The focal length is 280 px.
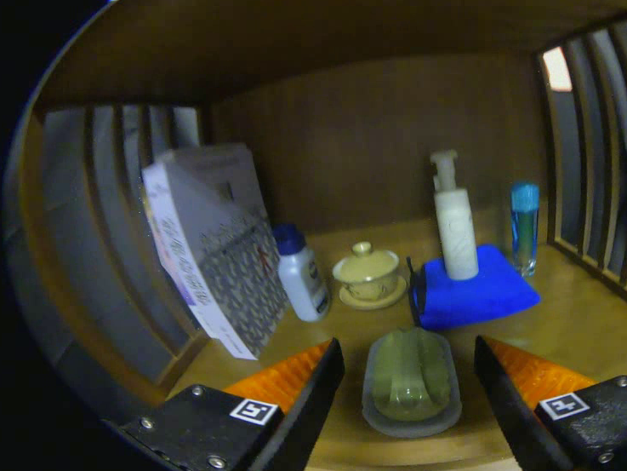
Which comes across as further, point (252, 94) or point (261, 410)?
point (252, 94)

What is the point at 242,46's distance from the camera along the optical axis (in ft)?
0.712

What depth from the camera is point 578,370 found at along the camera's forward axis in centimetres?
12.2

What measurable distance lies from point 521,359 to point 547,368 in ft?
0.050

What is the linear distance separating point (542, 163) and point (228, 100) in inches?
19.98

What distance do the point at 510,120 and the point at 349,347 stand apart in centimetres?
40.2

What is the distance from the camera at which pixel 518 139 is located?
0.964 ft

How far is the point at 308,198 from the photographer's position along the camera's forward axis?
1.363 ft

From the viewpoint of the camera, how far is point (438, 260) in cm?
36.9

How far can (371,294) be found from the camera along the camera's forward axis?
12.08 inches

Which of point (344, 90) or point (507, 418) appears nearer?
point (507, 418)

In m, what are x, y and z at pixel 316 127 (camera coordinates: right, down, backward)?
(-0.005, -0.174, -0.373)

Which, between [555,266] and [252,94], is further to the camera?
[252,94]

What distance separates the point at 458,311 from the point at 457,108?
0.304m

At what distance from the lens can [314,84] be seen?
0.350 meters

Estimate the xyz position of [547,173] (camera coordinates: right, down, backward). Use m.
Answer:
(0.338, -0.110, -0.296)

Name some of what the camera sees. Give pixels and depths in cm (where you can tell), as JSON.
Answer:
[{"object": "patterned box", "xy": [213, 250], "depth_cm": 26.7}, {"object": "blue-capped clear tube", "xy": [525, 226]}, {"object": "blue cap", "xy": [287, 240], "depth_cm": 30.5}, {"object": "wooden countertop", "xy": [584, 329], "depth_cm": 15.7}, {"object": "white pump bottle", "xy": [454, 231], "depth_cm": 29.3}, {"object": "clear dish", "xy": [411, 381]}]

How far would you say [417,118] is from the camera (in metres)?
0.330
